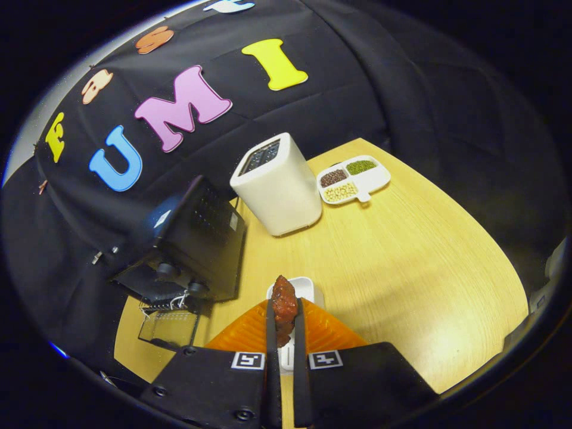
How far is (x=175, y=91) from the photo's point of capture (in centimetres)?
51.0

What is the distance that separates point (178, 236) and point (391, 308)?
313 millimetres

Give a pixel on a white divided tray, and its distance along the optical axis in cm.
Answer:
[372, 179], 36.2 cm

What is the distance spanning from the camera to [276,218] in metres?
0.36

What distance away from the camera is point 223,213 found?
40.8 cm

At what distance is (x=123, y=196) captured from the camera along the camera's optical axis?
2.399 feet

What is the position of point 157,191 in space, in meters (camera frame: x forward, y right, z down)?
(0.761, -0.593, -0.129)

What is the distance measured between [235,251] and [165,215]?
16.0cm

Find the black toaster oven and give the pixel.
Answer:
(193,244)

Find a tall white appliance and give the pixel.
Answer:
(278, 185)

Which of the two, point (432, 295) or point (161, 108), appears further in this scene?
point (161, 108)

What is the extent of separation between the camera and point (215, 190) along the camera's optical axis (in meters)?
0.41

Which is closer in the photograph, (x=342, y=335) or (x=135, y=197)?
(x=342, y=335)

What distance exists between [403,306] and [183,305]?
357 mm

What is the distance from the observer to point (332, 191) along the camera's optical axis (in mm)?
390

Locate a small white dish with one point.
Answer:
(304, 289)

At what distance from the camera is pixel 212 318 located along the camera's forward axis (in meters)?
0.31

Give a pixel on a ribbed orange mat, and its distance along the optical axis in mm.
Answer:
[329,335], 82 mm

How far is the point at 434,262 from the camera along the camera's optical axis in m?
0.20

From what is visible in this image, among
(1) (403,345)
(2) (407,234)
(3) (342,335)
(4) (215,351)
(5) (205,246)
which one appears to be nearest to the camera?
(4) (215,351)

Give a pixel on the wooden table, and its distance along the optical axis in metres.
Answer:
(408,268), 0.214 metres

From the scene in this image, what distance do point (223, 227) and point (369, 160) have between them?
36.6cm

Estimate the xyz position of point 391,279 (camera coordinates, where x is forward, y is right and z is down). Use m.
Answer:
(0.216, 0.139, 0.096)
